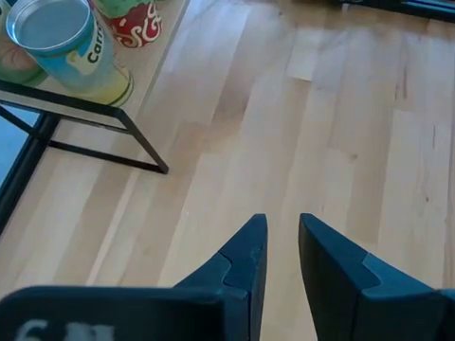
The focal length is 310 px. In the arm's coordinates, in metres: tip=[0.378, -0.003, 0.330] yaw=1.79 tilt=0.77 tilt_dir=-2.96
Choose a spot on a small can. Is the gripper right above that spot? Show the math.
Small can: at (132, 18)
Going straight down, the gripper lands at: (250, 289)
Error right in the image ≈ -0.134 m
Error up in the image ≈ 0.257 m
Image right, in the arm's axes = (cos(yaw), sin(yaw)) = (cos(1.79), sin(1.79)) = (-0.217, 0.976)
Image up, in the arm's axes = (-sin(yaw), cos(yaw)) = (-0.976, -0.217)
Move = error right × image right + error up × image up = -0.134 × (-0.217, 0.976) + 0.257 × (-0.976, -0.217) = (-0.222, -0.187) m
Goal = tip + move = (0.378, -0.003) + (-0.222, -0.187) = (0.156, -0.190) m
Distance to move = √((-0.222)² + (-0.187)²) = 0.290 m
Lined up (within 0.02 m)? 0.290 ≥ 0.02, so no
